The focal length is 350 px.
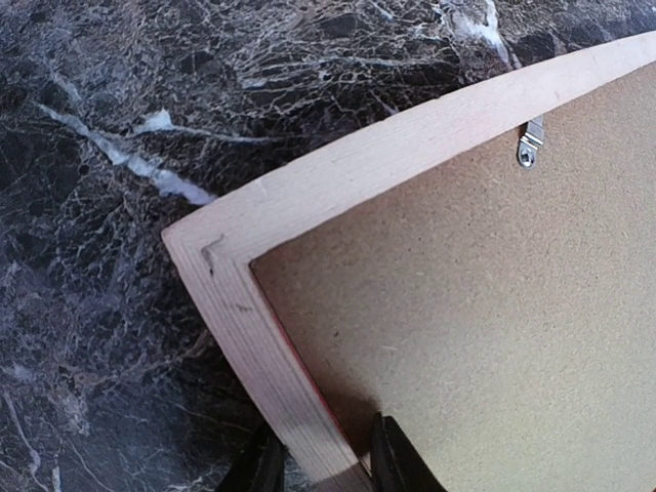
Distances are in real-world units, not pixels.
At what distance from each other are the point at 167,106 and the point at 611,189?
166 mm

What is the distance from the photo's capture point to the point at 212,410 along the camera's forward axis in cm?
9.8

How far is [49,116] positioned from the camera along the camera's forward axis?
3.34 inches

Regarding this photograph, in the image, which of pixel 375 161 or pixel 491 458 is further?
pixel 491 458

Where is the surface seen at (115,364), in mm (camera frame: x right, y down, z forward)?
(-63, 36, 93)

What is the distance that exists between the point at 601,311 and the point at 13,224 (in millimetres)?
217

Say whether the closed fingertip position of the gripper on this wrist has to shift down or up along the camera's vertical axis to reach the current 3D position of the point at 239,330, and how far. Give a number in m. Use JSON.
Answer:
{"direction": "up", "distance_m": 0.034}

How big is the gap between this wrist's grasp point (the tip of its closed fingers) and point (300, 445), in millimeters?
12

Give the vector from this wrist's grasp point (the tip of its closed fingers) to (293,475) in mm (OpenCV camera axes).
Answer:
(-11, 23, 10)

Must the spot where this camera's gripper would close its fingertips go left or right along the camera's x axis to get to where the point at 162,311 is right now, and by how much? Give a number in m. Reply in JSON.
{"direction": "left", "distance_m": 0.048}

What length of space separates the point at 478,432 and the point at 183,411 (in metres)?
0.10

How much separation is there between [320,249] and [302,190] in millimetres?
19

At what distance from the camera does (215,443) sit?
99mm

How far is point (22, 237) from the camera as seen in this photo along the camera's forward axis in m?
0.09

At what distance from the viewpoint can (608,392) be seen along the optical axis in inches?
4.42

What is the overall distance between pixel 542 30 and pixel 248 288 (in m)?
0.16

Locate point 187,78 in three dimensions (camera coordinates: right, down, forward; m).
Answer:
(-0.039, -0.050, 0.092)

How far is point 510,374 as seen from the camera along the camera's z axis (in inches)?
4.04

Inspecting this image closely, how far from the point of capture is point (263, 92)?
96mm

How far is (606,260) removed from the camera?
0.354 ft

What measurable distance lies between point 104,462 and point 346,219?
119mm

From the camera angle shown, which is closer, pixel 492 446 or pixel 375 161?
pixel 375 161

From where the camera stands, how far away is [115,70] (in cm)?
8.8

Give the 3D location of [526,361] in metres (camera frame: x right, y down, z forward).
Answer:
(0.072, 0.039, 0.103)
